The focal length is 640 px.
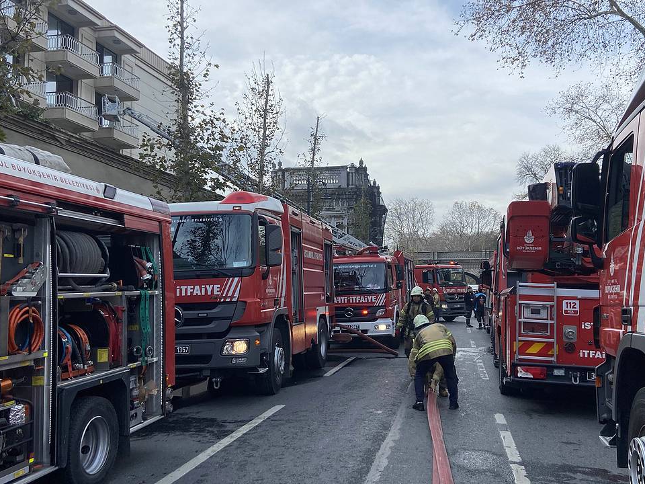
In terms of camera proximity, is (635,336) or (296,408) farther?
(296,408)

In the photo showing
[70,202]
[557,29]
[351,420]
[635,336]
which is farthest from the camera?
[557,29]

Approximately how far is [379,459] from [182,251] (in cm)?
461

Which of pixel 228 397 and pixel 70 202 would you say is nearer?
pixel 70 202

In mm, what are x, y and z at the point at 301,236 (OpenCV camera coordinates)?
(-389, -105, 11904)

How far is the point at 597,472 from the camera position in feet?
19.2

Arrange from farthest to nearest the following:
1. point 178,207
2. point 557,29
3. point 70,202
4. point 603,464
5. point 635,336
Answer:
point 557,29 → point 178,207 → point 603,464 → point 70,202 → point 635,336

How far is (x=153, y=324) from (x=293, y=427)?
2.25 metres

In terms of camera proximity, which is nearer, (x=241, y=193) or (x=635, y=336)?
(x=635, y=336)

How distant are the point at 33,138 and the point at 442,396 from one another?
1146cm

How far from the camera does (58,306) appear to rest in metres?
4.99

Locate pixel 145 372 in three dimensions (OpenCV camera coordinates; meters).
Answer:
(-1.80, 1.33, 6.58)

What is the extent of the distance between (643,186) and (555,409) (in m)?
5.67

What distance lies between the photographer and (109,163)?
1924cm

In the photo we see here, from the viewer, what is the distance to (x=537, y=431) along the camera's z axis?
7.53m

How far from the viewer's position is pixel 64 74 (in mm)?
28341

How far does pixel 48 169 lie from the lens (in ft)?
16.1

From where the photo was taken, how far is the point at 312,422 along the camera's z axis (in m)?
8.01

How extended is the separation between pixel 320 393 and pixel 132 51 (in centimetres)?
2736

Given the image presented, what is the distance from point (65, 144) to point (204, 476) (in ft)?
43.6

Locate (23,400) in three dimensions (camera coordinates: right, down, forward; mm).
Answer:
(-2132, 1132, 4666)

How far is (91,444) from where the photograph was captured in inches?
217

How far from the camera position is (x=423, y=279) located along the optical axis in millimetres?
22767
